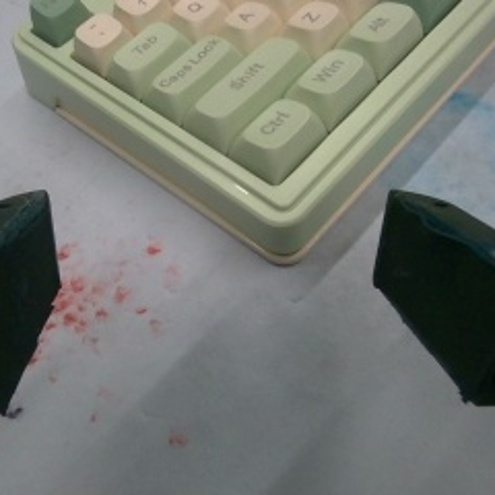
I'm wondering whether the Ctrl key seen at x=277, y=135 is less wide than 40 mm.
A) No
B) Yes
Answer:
B
